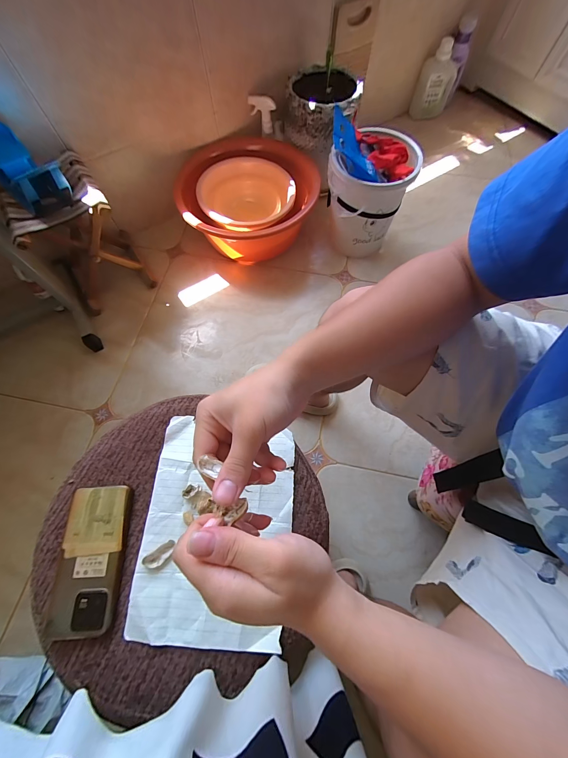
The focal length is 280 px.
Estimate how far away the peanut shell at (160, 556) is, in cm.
33.5
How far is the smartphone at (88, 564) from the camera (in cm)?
33.3
